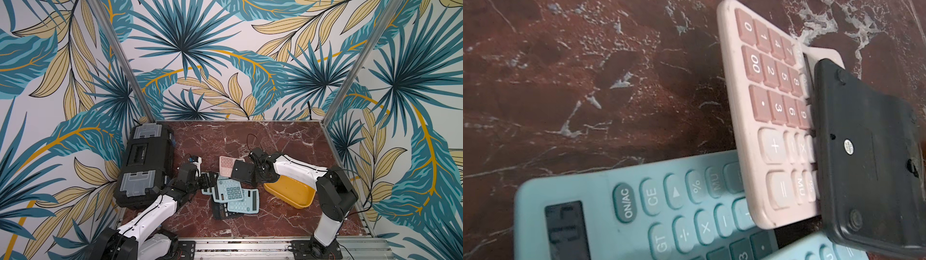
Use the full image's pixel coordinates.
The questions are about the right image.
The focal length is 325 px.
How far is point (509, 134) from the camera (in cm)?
16.4
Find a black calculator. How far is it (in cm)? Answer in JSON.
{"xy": [868, 157], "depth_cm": 22.0}
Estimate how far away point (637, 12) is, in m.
0.22
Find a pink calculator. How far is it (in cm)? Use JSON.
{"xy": [763, 112], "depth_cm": 17.0}
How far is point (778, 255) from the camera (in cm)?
17.4
